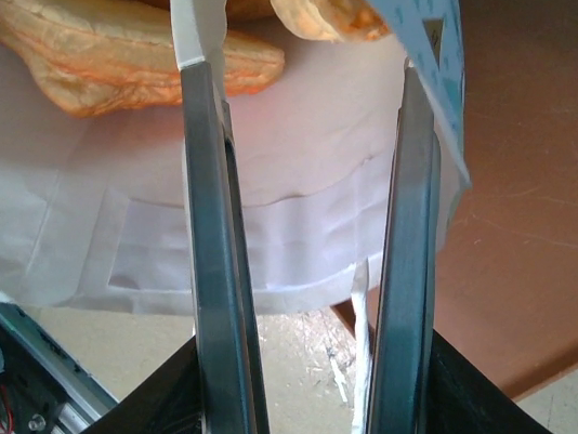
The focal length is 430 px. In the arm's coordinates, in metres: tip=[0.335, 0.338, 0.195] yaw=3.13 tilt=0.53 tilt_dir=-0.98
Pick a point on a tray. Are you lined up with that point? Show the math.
Tray: at (548, 219)
Where the gripper would land: (316, 348)
Gap right in the picture ≈ 0.077 m
Gap up in the picture ≈ 0.015 m
Picture right, in the arm's axes = (cos(yaw), sin(yaw)) = (cos(3.13), sin(3.13)) = (-1.000, 0.012)
Picture up, in the arm's axes = (-sin(yaw), cos(yaw)) = (-0.012, -1.000)
Move = gap right × picture right + gap up × picture up = 0.077 × (-1.000, 0.012) + 0.015 × (-0.012, -1.000) = (-0.077, -0.014) m
New position = tip + move = (0.335, 0.338) + (-0.077, -0.014) = (0.258, 0.324) m
Distance to move = √((-0.077)² + (-0.014)²) = 0.078 m
Lined up (within 0.02 m)? 0.078 ≥ 0.02, so no
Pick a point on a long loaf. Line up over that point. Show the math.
Long loaf: at (105, 44)
Where the gripper would land: (316, 348)
Gap right in the picture ≈ -0.100 m
Gap up in the picture ≈ 0.093 m
Picture right, in the arm's axes = (cos(yaw), sin(yaw)) = (cos(3.13), sin(3.13)) = (-1.000, 0.012)
Picture up, in the arm's axes = (-sin(yaw), cos(yaw)) = (-0.012, -1.000)
Move = gap right × picture right + gap up × picture up = -0.100 × (-1.000, 0.012) + 0.093 × (-0.012, -1.000) = (0.099, -0.094) m
New position = tip + move = (0.335, 0.338) + (0.099, -0.094) = (0.434, 0.244) m
Distance to move = √(0.099² + (-0.094)²) = 0.137 m
Lined up before moving (within 0.02 m)? 0.137 ≥ 0.02, so no
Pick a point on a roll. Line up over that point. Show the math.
Roll: at (315, 2)
Where the gripper would land: (316, 348)
Gap right in the picture ≈ -0.020 m
Gap up in the picture ≈ 0.105 m
Picture right, in the arm's axes = (cos(yaw), sin(yaw)) = (cos(3.13), sin(3.13)) = (-1.000, 0.012)
Picture up, in the arm's axes = (-sin(yaw), cos(yaw)) = (-0.012, -1.000)
Move = gap right × picture right + gap up × picture up = -0.020 × (-1.000, 0.012) + 0.105 × (-0.012, -1.000) = (0.019, -0.105) m
New position = tip + move = (0.335, 0.338) + (0.019, -0.105) = (0.354, 0.233) m
Distance to move = √(0.019² + (-0.105)²) = 0.107 m
Lined up before moving (within 0.02 m)? 0.107 ≥ 0.02, so no
